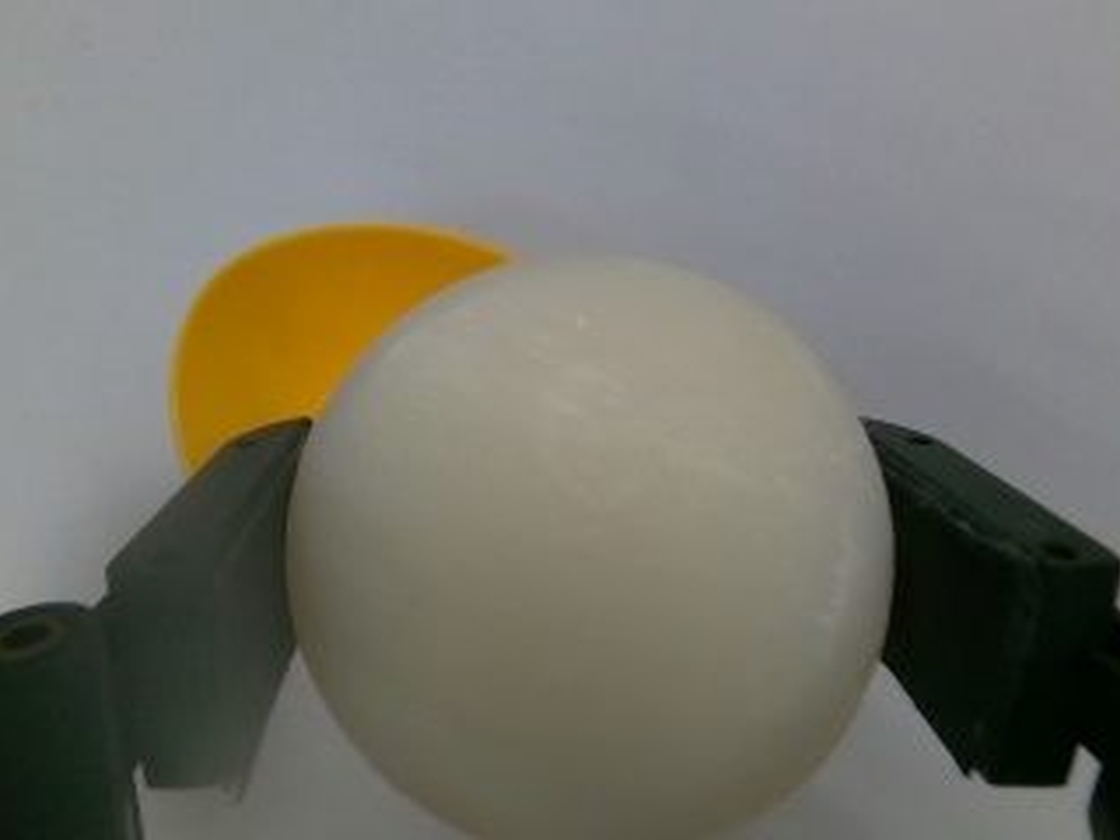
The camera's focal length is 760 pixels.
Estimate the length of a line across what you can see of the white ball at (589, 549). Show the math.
Physical size: about 6.3 cm
Edges: (292, 549), (890, 549)
Size in pixels = 890 - 292 = 598 px
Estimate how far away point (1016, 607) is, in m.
0.07
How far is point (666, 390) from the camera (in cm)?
7.4
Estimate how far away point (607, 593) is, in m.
0.07
